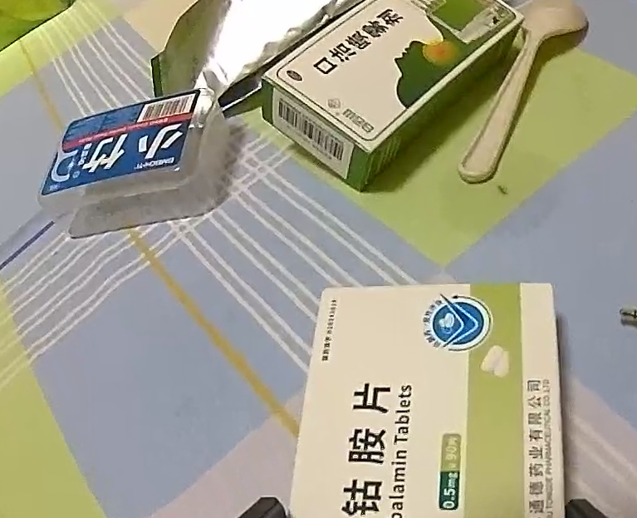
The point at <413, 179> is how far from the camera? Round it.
Its depth is about 23 centimeters.
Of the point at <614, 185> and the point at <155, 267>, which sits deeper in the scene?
I'd go with the point at <155, 267>.
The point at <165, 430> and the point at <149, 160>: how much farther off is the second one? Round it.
Depth difference is 5 centimeters.
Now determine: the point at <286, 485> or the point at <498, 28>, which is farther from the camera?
The point at <498, 28> is the farther one.
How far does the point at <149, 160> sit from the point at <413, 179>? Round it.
I get 10 centimeters.
